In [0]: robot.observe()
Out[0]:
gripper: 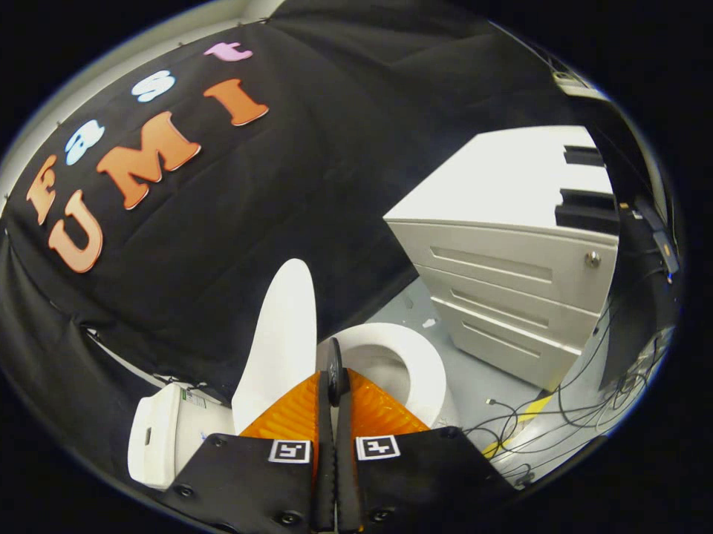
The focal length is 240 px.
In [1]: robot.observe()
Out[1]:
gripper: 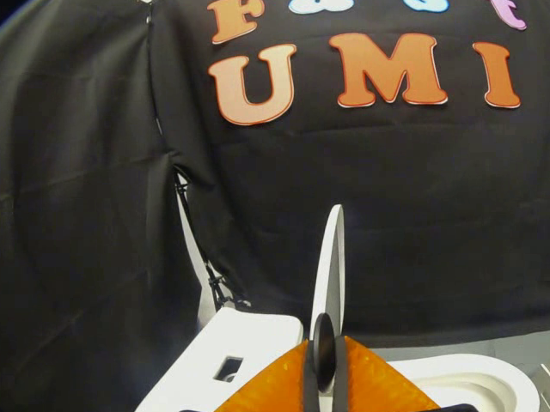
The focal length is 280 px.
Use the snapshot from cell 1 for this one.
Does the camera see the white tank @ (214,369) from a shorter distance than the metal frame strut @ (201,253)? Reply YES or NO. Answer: YES.
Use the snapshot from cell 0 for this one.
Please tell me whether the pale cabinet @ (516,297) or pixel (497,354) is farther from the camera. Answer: pixel (497,354)
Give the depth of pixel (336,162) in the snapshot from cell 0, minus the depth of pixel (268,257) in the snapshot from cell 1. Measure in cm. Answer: -28.0
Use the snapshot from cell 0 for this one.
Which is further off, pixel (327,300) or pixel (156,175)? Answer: pixel (327,300)
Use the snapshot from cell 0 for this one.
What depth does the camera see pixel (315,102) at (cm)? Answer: 87.6
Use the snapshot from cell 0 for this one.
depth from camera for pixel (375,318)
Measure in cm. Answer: 136.8
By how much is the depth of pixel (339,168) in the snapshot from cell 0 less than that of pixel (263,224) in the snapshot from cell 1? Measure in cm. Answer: 20.3
